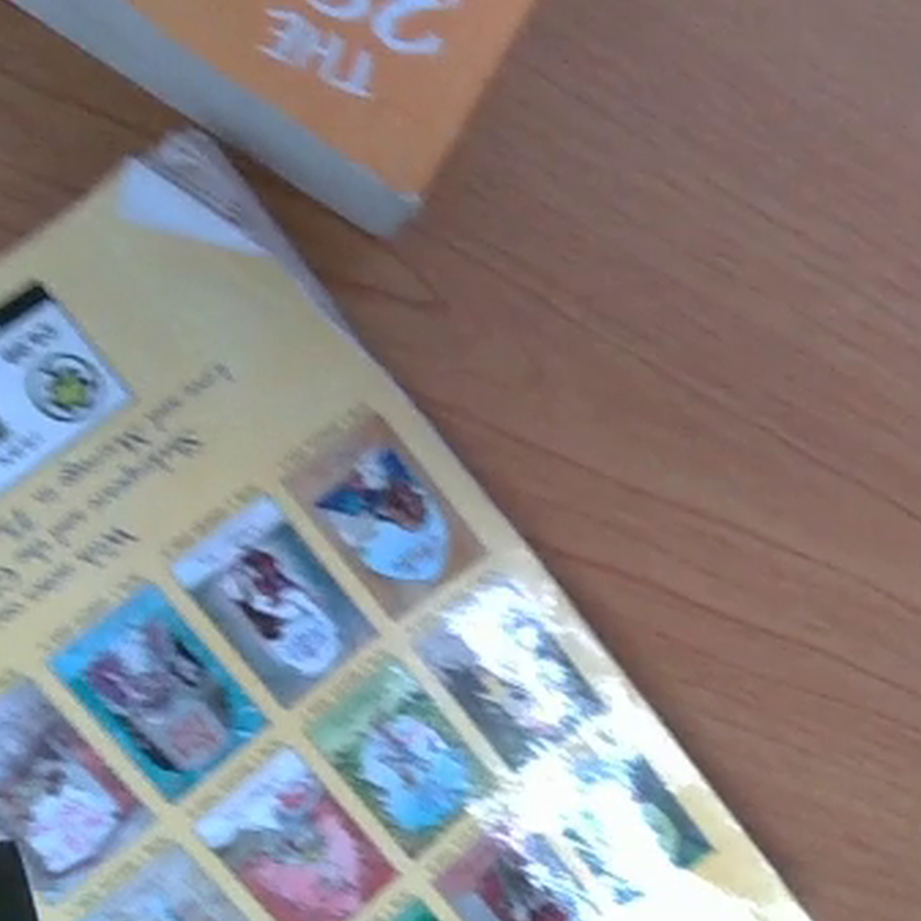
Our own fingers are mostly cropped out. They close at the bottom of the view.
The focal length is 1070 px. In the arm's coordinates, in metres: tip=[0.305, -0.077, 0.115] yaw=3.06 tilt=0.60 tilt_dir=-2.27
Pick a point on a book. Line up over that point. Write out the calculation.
Book: pixel (107, 575)
Spot straight below the gripper: (320, 746)
Offset right in the image ≈ -0.035 m
Offset up in the image ≈ 0.029 m
Image right, in the arm's axes = (cos(yaw), sin(yaw)) = (cos(3.06), sin(3.06)) = (-0.997, 0.082)
Image up, in the arm's axes = (-sin(yaw), cos(yaw)) = (-0.082, -0.997)
Move = offset right × image right + offset up × image up = -0.035 × (-0.997, 0.082) + 0.029 × (-0.082, -0.997) = (0.033, -0.032) m
Target = tip + move = (0.305, -0.077) + (0.033, -0.032) = (0.338, -0.109) m
Distance to move = √(0.033² + (-0.032)²) = 0.046 m
Lined up already (within 0.02 m)? 0.046 ≥ 0.02, so no
